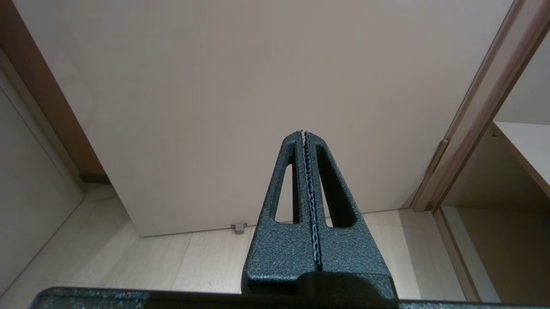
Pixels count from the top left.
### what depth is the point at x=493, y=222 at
The point at x=493, y=222 has a depth from the camera of 0.798 metres.

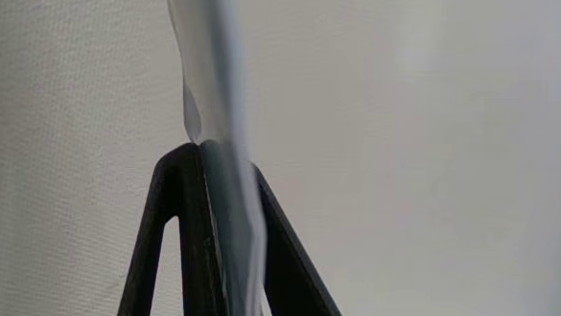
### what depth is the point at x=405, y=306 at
The point at x=405, y=306 has a depth from the camera of 0.450 metres.

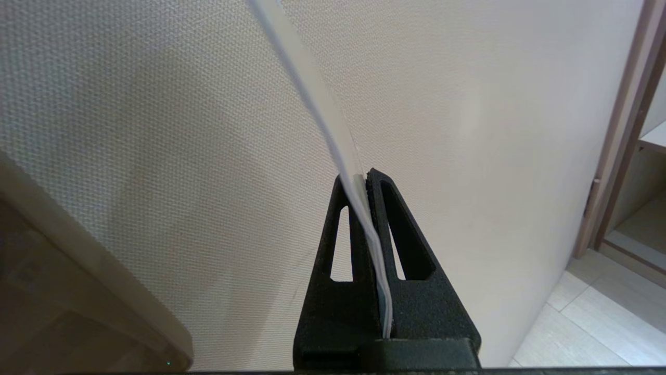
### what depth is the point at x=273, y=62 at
The point at x=273, y=62 has a depth from the camera of 0.159 metres.

